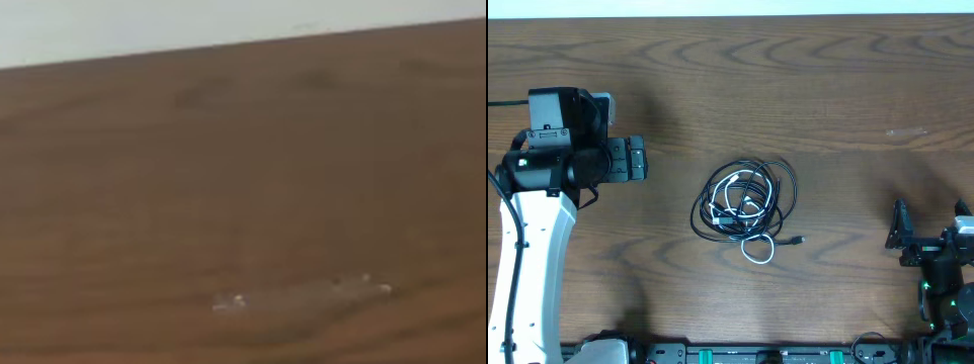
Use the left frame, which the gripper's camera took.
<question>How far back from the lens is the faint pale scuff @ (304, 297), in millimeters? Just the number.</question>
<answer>358</answer>
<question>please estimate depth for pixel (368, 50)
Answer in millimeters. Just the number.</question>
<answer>583</answer>
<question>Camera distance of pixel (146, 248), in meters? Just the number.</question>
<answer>0.396</answer>
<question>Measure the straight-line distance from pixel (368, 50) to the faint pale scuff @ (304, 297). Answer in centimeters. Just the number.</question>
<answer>28.0</answer>
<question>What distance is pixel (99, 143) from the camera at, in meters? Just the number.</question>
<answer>0.489</answer>
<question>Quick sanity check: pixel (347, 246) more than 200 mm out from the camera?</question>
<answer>yep</answer>
